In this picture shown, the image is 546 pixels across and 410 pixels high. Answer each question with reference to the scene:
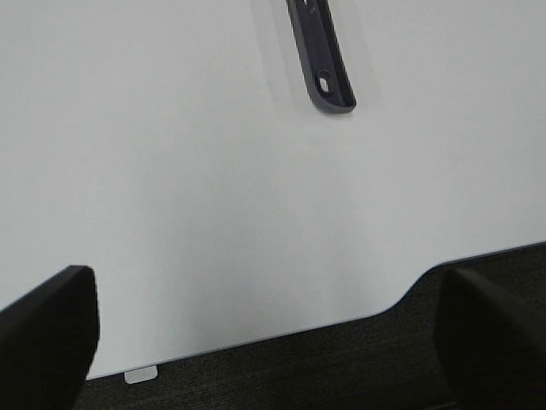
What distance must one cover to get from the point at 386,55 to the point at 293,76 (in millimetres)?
76

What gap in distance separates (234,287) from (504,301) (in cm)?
23.8

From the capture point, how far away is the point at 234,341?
0.32 metres

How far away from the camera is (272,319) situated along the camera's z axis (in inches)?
12.72

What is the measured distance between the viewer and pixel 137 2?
37.6 cm

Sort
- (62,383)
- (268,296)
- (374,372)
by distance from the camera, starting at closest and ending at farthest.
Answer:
(62,383)
(268,296)
(374,372)

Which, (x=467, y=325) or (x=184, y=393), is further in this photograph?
(x=184, y=393)

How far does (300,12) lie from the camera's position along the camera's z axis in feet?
1.22

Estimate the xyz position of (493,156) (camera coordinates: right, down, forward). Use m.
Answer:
(0.161, -0.036, 0.363)

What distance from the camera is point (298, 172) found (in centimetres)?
35.0

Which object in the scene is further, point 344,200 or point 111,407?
point 111,407

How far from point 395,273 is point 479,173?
0.10 metres

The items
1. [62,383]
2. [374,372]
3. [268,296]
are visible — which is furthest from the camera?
[374,372]

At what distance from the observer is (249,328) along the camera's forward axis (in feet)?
1.05

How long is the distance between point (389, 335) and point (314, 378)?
15.1 cm

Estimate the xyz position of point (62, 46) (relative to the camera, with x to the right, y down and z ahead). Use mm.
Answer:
(-156, -117, 363)

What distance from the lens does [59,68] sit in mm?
358

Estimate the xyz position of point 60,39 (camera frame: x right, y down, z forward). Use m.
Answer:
(-0.158, -0.123, 0.364)

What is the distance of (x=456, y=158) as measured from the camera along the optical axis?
36.1 centimetres

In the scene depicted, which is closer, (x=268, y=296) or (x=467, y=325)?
(x=467, y=325)

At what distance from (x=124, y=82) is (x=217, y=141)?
8.1 centimetres

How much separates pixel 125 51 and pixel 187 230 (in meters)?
0.14

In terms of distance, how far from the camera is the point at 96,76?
35.8cm
